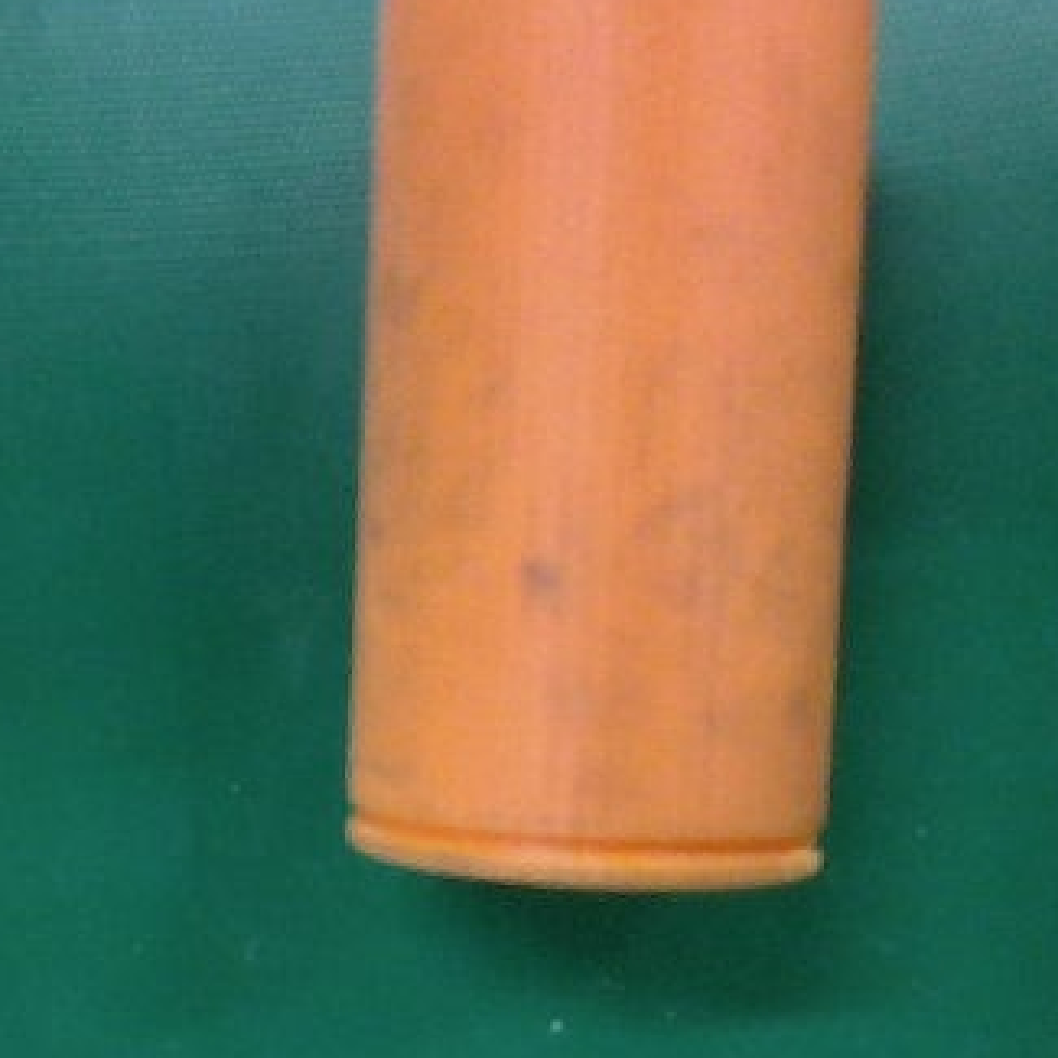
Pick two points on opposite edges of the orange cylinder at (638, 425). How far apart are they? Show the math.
Actual size ≈ 4.4 cm
Edge pixels: (366, 413), (848, 435)
Size in the image = √((848 - 366)² + (435 - 413)²) = 483 px
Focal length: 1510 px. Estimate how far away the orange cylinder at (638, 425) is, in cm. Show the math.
Depth = focal length × actual size / size in the image = 1510 × 4.4 / 483 = 13.8 cm
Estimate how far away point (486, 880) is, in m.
0.165
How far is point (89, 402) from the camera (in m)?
0.164
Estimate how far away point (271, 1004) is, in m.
0.168
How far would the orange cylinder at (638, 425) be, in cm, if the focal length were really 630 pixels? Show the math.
Depth = focal length × actual size / size in the image = 630 × 4.4 / 483 = 5.7 cm
